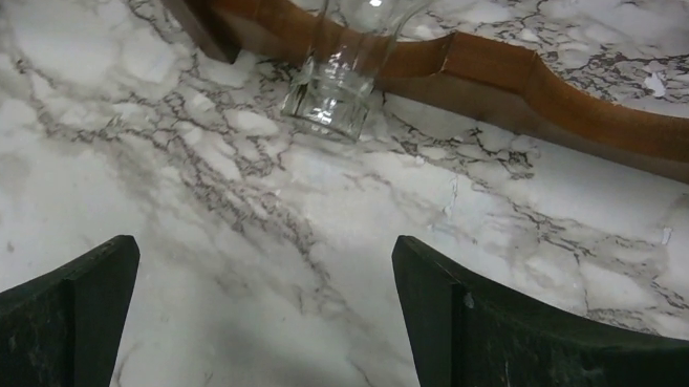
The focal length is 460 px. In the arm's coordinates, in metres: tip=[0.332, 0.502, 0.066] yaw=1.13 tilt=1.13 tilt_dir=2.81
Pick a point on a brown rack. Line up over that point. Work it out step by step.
Brown rack: pixel (473, 76)
Spot straight below the gripper: (295, 259)
Offset right in the image: about 0.070 m
Offset up in the image: about 0.053 m
Image right, in the arm's axes = (cos(yaw), sin(yaw)) = (cos(1.13), sin(1.13)) = (0.427, 0.904)
Image up, in the arm's axes = (-sin(yaw), cos(yaw)) = (-0.904, 0.427)
Move = offset right * image right + offset up * image up = 0.070 * (0.427, 0.904) + 0.053 * (-0.904, 0.427) = (-0.018, 0.086) m
New position = tip + move = (0.332, 0.502) + (-0.018, 0.086) = (0.314, 0.588) m
Distance to move = sqrt((-0.018)^2 + 0.086^2) = 0.088 m
Lined up before the move (within 0.02 m)? 0.088 >= 0.02, so no
